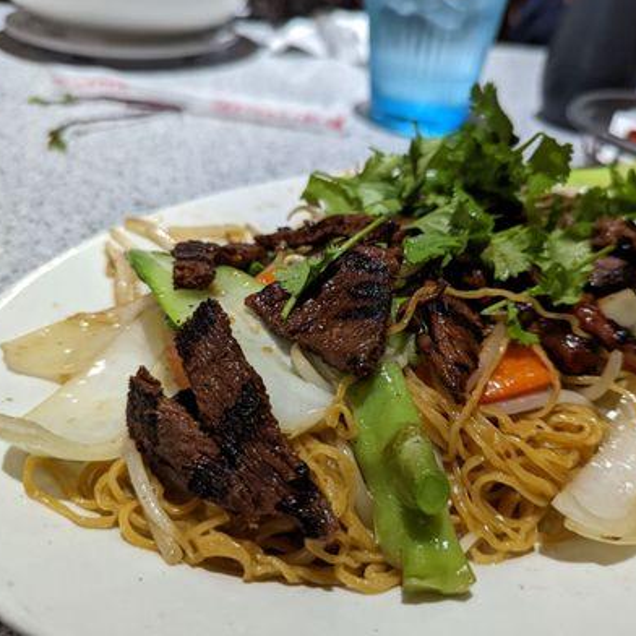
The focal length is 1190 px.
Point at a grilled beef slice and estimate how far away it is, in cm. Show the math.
Pixel: (223, 432)
Edges: (176, 338), (305, 536)
Apparent span = √((305 - 176)² + (536 - 338)²) = 236 px
Actual span ≈ 7.2 cm
Distance = focal length × actual span / apparent span = 1190 × 7.2 / 236 = 36.3 cm
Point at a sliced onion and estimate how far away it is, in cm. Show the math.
Pixel: (90, 399)
Edges: (31, 453), (166, 326)
Apparent span = √((166 - 31)² + (453 - 326)²) = 185 px
Actual span ≈ 5.9 cm
Distance = focal length × actual span / apparent span = 1190 × 5.9 / 185 = 38.0 cm
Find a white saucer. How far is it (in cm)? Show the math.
Pixel: (114, 41)
Edges: (5, 31), (231, 46)
Apparent span = √((231 - 5)² + (46 - 31)²) = 226 px
Actual span ≈ 15.3 cm
Distance = focal length × actual span / apparent span = 1190 × 15.3 / 226 = 80.6 cm
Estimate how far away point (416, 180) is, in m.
0.46
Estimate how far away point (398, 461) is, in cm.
36.1
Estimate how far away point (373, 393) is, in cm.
37.9
